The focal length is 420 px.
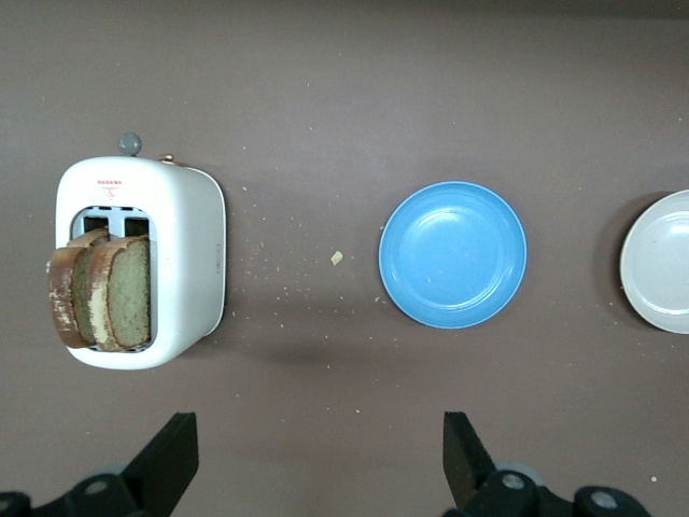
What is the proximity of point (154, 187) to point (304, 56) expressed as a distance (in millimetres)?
278

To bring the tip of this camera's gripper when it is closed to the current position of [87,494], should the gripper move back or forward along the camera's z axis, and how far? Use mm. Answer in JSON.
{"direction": "back", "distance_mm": 64}

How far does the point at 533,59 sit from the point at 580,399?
0.482 m

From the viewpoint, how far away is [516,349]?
59.6 cm

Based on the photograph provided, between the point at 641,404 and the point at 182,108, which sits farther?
the point at 641,404

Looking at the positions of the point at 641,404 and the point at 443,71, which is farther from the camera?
the point at 641,404

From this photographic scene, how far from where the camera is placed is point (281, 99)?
1.832ft

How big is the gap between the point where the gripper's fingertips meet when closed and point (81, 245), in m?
0.334

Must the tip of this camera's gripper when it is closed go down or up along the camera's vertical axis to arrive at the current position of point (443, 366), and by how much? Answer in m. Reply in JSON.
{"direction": "down", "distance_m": 0.087}

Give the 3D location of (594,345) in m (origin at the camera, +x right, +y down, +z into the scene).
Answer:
(0.354, 0.118, 0.595)

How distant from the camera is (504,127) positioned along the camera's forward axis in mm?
562

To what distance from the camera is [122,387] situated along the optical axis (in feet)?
1.979

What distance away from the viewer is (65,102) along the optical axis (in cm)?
55.8

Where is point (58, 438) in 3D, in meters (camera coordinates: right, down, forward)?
(-0.429, 0.260, 0.612)

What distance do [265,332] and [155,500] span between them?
0.481 m

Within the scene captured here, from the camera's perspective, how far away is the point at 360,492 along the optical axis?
0.621 metres

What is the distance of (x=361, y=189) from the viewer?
572mm

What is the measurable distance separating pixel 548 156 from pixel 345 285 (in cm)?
33.0

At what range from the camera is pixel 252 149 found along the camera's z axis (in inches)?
22.26

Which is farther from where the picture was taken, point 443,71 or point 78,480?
point 78,480

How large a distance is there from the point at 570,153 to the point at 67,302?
61.4 centimetres

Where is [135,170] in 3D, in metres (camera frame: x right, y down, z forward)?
(-0.212, -0.092, 0.412)

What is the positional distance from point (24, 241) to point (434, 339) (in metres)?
0.594

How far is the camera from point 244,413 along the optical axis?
1.993 feet

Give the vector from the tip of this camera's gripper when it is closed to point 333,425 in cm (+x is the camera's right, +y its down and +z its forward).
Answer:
(-1.2, 17.6, 44.5)
